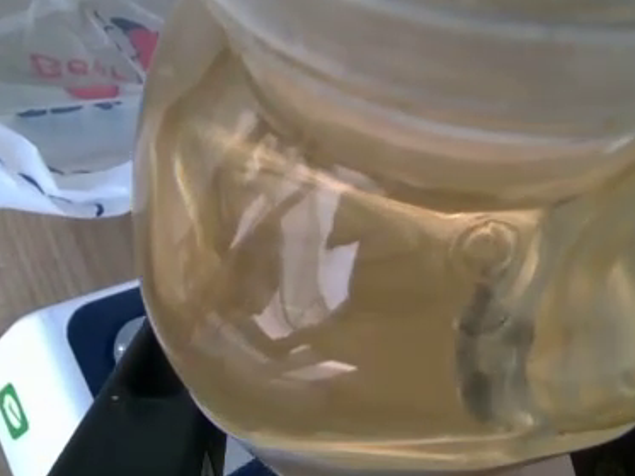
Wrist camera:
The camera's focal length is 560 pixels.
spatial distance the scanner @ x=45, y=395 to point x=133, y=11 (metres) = 0.261
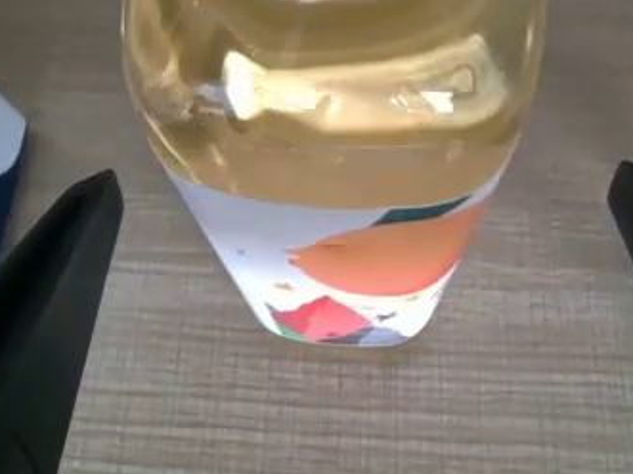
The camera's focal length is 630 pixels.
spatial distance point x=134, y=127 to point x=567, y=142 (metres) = 0.158
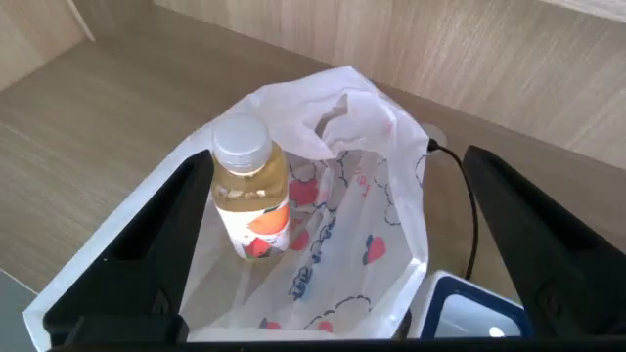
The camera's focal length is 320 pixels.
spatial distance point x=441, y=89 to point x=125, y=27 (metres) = 0.567
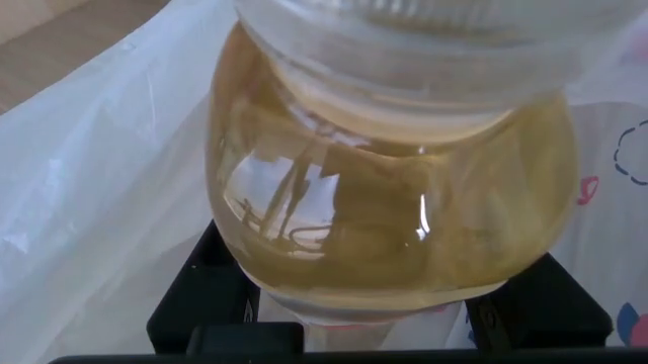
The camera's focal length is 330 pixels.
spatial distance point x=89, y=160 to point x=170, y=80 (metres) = 0.100
